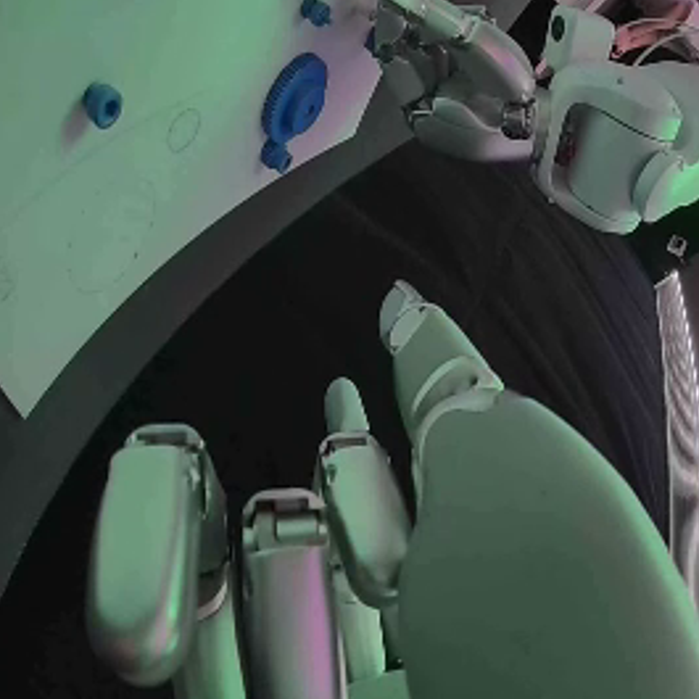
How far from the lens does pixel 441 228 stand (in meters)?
1.000

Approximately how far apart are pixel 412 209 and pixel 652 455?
1.270 m

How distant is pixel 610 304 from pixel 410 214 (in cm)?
124.5

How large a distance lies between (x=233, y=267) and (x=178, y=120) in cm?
20.2

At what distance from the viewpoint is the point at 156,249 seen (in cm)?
23.8

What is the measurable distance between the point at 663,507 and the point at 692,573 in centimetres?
26.6

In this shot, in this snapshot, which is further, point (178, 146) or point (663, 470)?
point (663, 470)

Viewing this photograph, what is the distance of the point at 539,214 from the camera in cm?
146.4

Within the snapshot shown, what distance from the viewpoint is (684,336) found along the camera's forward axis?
1.641 m

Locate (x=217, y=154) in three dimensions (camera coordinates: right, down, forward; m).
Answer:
(-0.095, -0.111, 0.240)

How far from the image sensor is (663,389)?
1481 mm

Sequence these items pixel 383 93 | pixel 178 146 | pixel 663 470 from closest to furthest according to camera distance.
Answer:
pixel 178 146, pixel 383 93, pixel 663 470

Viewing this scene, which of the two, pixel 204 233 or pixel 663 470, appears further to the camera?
pixel 663 470

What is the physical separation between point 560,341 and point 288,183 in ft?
3.332

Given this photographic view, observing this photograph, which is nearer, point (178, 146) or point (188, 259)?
point (178, 146)

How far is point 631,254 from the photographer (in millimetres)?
2196

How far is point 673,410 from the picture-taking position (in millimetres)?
1359

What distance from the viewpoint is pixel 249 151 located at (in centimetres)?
27.1

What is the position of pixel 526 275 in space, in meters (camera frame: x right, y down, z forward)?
(0.589, -0.227, 1.125)

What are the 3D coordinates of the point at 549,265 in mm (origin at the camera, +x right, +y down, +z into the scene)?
(778, -308, 1278)

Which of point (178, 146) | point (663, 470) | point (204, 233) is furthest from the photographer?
point (663, 470)

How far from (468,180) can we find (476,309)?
551 millimetres

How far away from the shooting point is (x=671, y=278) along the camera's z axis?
2094mm
